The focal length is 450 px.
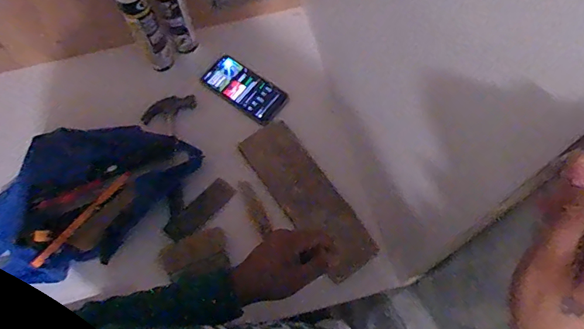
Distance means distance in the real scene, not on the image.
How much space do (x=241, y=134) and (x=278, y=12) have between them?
0.273 m

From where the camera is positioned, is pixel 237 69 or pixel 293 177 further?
pixel 237 69

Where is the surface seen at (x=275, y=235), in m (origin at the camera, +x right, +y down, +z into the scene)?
(-0.022, 0.093, 0.585)

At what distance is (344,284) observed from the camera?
2.346 ft

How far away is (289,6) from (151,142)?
1.287 ft

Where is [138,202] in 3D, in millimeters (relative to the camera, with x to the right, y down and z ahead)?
(-256, 64, 746)

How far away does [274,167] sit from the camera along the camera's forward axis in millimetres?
795

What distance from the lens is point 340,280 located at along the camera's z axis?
718 mm

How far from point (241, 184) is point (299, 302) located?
22.2 cm

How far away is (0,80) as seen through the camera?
907 millimetres

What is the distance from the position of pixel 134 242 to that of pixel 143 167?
0.125 m

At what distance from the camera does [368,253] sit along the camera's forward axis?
72.5cm

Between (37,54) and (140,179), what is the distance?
39.3cm

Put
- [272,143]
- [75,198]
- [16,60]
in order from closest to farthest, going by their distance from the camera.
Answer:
1. [75,198]
2. [272,143]
3. [16,60]

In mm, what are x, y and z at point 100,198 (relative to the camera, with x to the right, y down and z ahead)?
(-311, 56, 724)

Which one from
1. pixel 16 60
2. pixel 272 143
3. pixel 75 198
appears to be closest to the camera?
pixel 75 198

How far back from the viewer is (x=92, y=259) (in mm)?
724

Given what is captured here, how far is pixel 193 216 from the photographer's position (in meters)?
0.762

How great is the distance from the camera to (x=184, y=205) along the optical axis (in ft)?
2.502

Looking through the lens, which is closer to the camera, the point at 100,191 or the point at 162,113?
the point at 100,191

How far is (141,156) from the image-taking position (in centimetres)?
75.4

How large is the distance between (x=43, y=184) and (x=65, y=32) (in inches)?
13.48

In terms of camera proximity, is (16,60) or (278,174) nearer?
(278,174)
